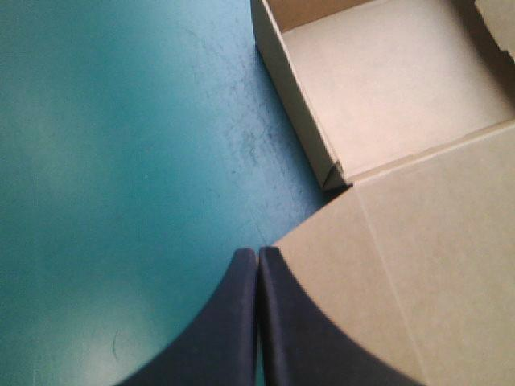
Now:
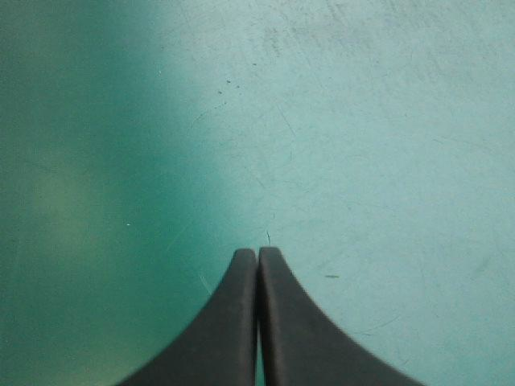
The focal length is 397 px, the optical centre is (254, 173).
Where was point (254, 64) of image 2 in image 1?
[234, 176]
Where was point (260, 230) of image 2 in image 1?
hidden
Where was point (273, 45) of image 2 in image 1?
[251, 155]
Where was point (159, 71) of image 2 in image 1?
[147, 179]
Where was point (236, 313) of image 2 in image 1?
on the gripper
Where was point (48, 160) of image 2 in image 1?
[53, 271]
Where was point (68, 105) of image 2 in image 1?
[66, 213]
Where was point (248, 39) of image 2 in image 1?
[228, 147]
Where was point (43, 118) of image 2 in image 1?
[44, 226]
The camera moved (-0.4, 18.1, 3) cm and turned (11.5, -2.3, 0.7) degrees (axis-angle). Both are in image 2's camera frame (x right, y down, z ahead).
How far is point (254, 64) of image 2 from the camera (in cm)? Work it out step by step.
Match in image 1: (234, 176)
Lens distortion: small
Without the rotation = (234, 176) rotated by (-11.5, 2.3, -0.7) degrees = (250, 257)
Parallax in y = 257 - 64 = 193 px
Pixels from centre = 257 - 173 = 84 px
Depth = (focal length * move down - pixels from centre * move ahead) / parallax = (397 * 18.1 - 84 * 3) / 193 = (7185.7 - 252) / 193 = 6933.7 / 193 = 35.9 cm
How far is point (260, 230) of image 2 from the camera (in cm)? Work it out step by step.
Match in image 1: hidden, so can't triangulate
Depth ~ 29.0 cm
